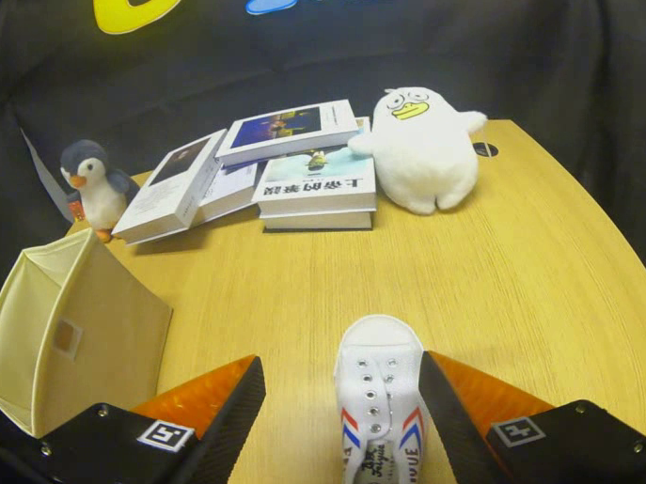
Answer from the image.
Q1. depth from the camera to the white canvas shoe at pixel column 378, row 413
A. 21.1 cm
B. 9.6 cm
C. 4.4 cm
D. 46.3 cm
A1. A.

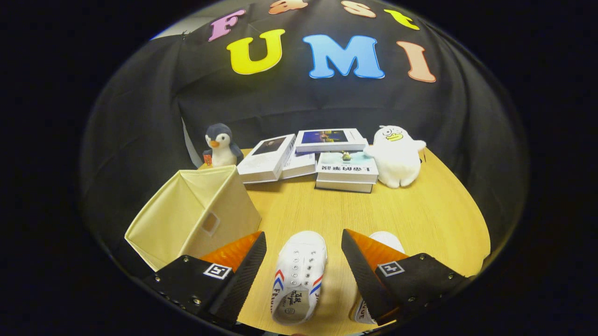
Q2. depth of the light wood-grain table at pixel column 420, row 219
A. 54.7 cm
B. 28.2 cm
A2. B.

